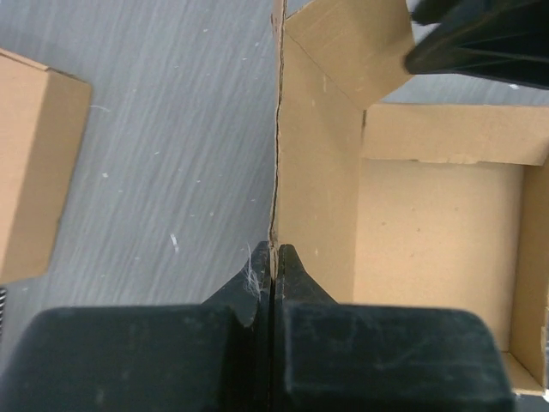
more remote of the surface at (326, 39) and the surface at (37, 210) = the surface at (37, 210)
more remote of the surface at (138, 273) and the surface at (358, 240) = the surface at (138, 273)
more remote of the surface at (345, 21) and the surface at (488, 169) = the surface at (488, 169)
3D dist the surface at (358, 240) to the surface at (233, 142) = 7.1 inches
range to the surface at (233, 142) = 15.6 inches
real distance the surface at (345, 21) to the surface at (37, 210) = 16.0 inches
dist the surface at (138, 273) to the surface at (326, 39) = 14.5 inches
